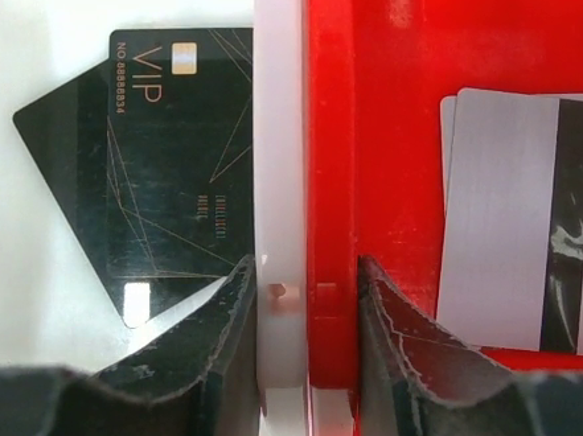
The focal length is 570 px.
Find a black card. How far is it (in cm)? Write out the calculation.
Location: (180, 70)
Edge pixels: (178, 29), (180, 283)
Span in the image = sqrt((180 - 178)**2 + (283 - 29)**2) = 254 px
True span ~ 8.7 cm
Depth = focal length * true span / span in the image = 570 * 8.7 / 254 = 19.5 cm
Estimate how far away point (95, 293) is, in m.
0.192
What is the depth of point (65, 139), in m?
0.197
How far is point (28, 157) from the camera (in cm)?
19.9
